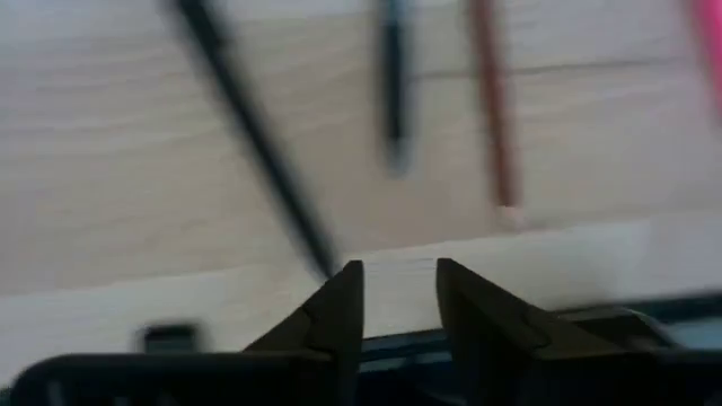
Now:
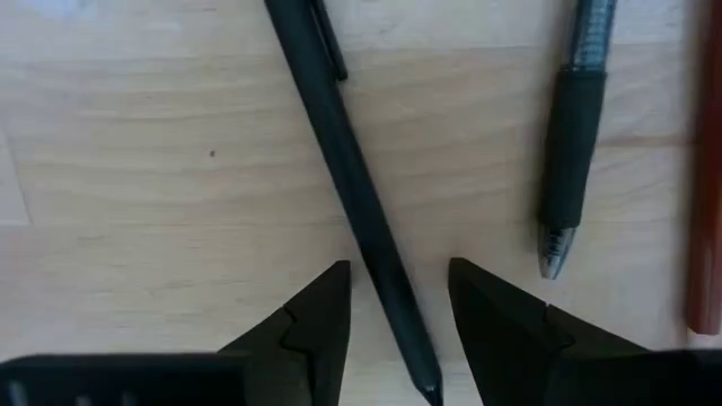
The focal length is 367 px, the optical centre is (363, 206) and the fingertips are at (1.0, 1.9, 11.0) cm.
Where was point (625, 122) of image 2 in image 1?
[433, 61]
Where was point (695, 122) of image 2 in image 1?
[477, 59]
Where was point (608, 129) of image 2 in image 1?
[423, 66]
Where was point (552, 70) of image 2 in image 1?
[378, 28]
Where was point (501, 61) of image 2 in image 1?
[342, 24]
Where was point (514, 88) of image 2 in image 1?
[354, 42]
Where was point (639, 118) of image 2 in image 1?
[442, 58]
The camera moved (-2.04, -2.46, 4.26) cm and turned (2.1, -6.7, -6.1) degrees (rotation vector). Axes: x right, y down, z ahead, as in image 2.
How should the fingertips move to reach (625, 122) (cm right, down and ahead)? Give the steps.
Match in image 1: (433, 61)
Lens distortion: small
Without the rotation = (433, 61) rotated by (-2.1, 6.7, 6.1) degrees = (492, 83)
Disparity in x = 492 - 625 = -133 px
Pixels from centre = 492 - 363 = 129 px
Depth = (focal length * move right - pixels from centre * move ahead) / disparity = (367 * (-2.04) - 129 * 4.26) / (-133) = (-748.68 - 549.54) / (-133) = -1298.22 / (-133) = 9.8 cm
Right of the camera = (x - centre x) * depth / focal length = (625 - 363) * 9.8 / 367 = 7.0 cm
Down from the camera = (y - centre y) * depth / focal length = (122 - 206) * 9.8 / 367 = -2.2 cm
From the fingertips = (right, down, depth) - fingertips = (7.0, -2.2, 9.8) - (1.0, 1.9, 11.0) = (6.0, -4.1, -1.2) cm
Would closing now pinch that exact spot? no
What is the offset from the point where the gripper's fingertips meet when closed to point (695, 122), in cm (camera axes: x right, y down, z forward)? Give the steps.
Match in image 1: (477, 59)
Lens distortion: small
Without the rotation = (477, 59) rotated by (-2.1, 6.7, 6.1) degrees = (539, 84)
Disparity in x = 539 - 695 = -156 px
Pixels from centre = 539 - 363 = 176 px
Depth = (focal length * move right - pixels from centre * move ahead) / disparity = (367 * (-2.04) - 176 * 4.26) / (-156) = (-748.68 - 749.76) / (-156) = -1498.44 / (-156) = 9.6 cm
Right of the camera = (x - centre x) * depth / focal length = (695 - 363) * 9.6 / 367 = 8.7 cm
Down from the camera = (y - centre y) * depth / focal length = (122 - 206) * 9.6 / 367 = -2.2 cm
From the fingertips = (right, down, depth) - fingertips = (8.7, -2.2, 9.6) - (1.0, 1.9, 11.0) = (7.7, -4.1, -1.4) cm
Would closing now pinch that exact spot? no
